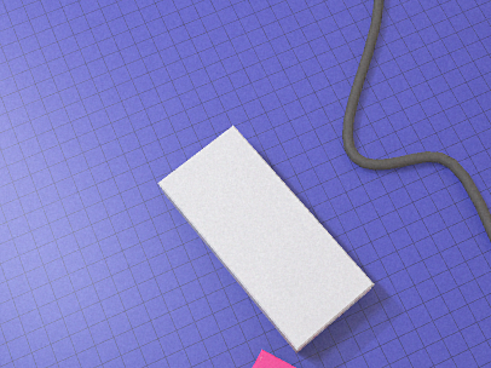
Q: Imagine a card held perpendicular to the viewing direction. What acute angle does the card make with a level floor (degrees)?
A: 19
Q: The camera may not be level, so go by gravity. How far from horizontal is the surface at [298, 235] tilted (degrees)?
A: 0
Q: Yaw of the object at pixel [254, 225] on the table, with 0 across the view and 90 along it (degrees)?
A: 51
